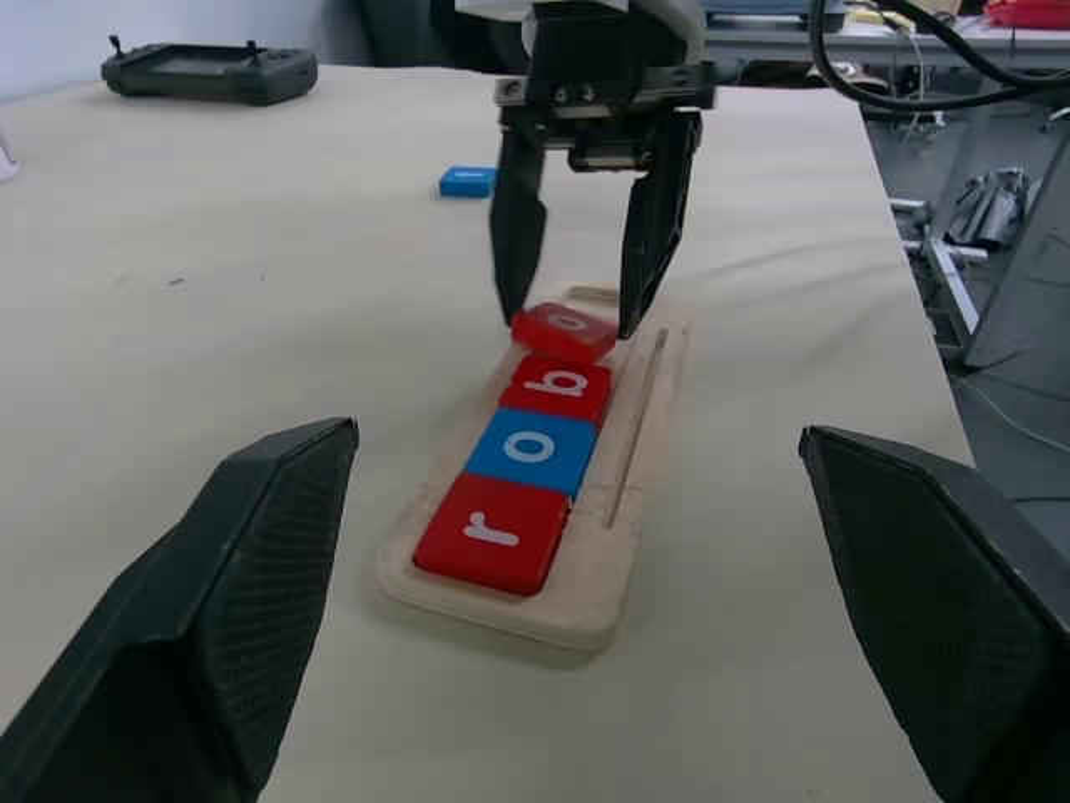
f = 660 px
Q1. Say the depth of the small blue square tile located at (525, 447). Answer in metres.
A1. about 0.176 metres

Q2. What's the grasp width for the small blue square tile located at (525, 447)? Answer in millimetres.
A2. about 29 millimetres

